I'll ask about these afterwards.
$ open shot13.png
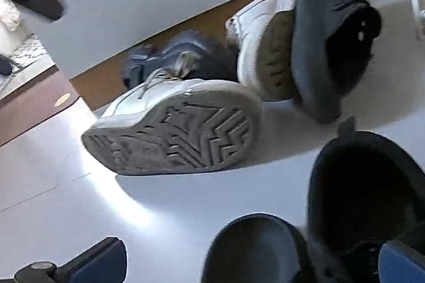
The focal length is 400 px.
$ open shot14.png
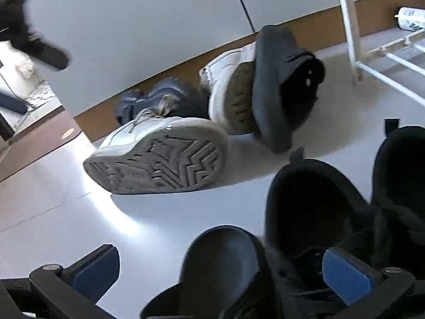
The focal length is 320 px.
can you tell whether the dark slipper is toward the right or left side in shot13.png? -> Right.
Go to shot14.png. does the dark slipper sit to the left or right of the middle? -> Right.
